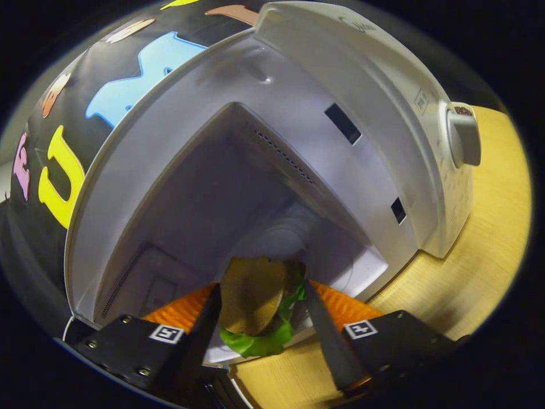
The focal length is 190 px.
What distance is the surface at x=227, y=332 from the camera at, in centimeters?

12.4 centimeters.

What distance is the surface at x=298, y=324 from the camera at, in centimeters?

13.4 centimeters.

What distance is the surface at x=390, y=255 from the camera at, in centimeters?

11.9 centimeters.

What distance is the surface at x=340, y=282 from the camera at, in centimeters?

14.2 centimeters.

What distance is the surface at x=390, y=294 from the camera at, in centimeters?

14.1 centimeters.

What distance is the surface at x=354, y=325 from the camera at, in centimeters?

6.7 centimeters.

